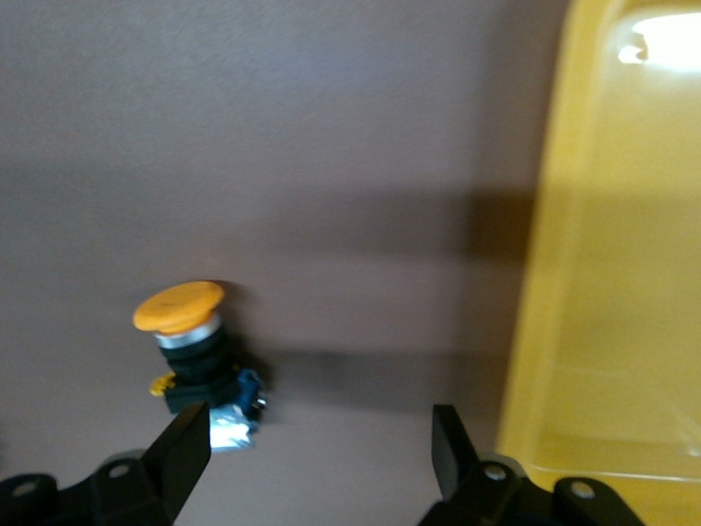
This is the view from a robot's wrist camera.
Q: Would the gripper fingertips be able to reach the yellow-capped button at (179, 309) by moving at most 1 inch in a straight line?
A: No
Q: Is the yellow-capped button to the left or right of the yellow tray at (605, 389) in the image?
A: Left
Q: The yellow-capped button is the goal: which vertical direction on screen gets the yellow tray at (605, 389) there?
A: Up
